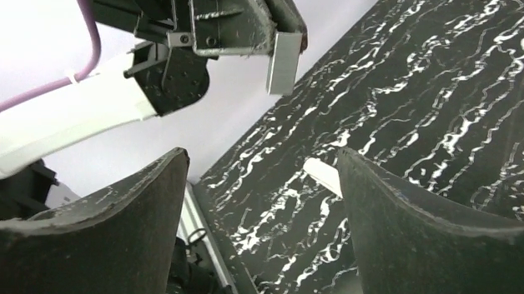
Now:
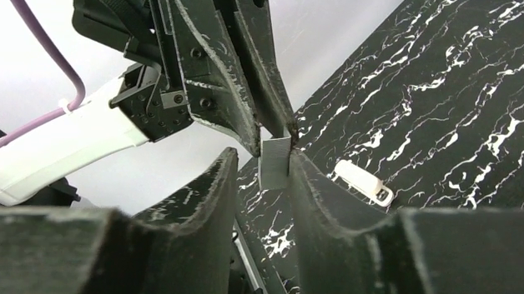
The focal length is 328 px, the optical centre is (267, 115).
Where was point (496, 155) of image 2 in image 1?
[450, 153]
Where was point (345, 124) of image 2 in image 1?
[314, 124]
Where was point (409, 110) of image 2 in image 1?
[374, 111]
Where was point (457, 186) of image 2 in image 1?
[417, 182]
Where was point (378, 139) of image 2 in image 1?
[345, 138]
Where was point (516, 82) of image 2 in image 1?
[468, 87]
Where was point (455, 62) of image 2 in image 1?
[416, 67]
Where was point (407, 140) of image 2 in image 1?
[372, 139]
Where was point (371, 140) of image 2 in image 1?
[338, 139]
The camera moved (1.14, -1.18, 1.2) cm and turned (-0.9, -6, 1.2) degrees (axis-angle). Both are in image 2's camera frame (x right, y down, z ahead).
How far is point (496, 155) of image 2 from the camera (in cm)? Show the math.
Same point in image 1: (450, 153)
Lens distortion: small
Without the rotation = (450, 153) rotated by (0.9, 6, -1.2) degrees = (498, 146)
Disparity in y = 146 - 155 = -9 px, too small to triangulate
Depth ≈ 45.1 cm
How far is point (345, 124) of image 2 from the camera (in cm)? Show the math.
Same point in image 1: (314, 124)
Lens distortion: small
Without the rotation = (314, 124) rotated by (0.9, 6, -1.2) degrees = (350, 118)
Disparity in y = 118 - 124 = -6 px, too small to triangulate
Depth ≈ 66.9 cm
